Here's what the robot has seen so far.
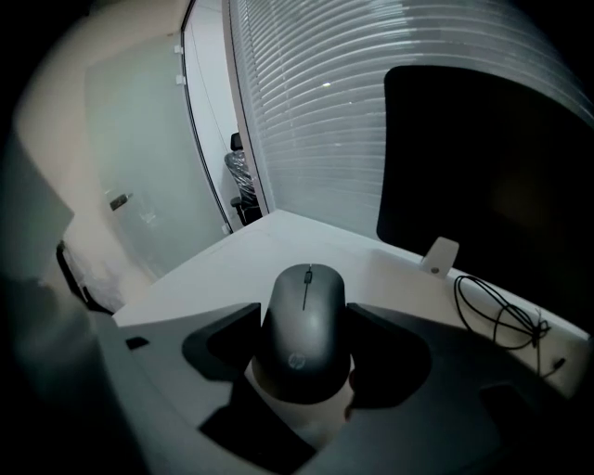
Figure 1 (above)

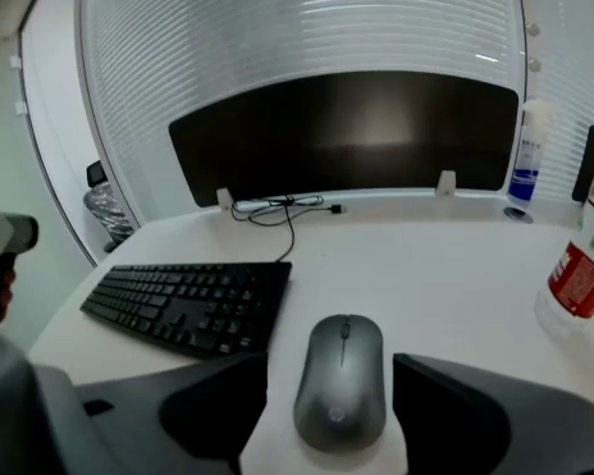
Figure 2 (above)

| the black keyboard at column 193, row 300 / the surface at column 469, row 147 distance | 55 cm. |
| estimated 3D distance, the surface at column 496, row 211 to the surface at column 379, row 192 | 26 cm. |
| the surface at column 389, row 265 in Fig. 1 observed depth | 19 cm. |
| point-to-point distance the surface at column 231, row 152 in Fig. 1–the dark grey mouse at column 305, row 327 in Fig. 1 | 149 cm. |
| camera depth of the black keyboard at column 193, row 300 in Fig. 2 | 21 cm. |
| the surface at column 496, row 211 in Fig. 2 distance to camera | 27 cm. |
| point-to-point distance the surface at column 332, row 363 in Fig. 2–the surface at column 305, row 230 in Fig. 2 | 24 cm. |
